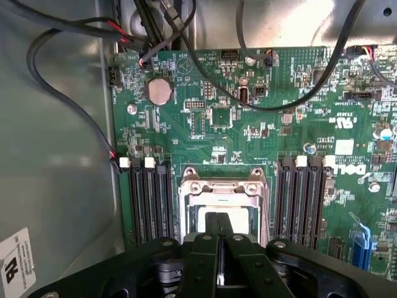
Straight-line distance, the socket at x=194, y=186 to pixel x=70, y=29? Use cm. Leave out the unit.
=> 13.6
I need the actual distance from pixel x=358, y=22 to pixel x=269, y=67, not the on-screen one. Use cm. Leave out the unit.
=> 7.6
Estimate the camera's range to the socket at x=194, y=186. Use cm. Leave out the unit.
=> 20.2
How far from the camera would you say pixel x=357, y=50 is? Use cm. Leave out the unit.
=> 16.4
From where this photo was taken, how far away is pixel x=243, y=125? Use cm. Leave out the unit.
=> 19.4
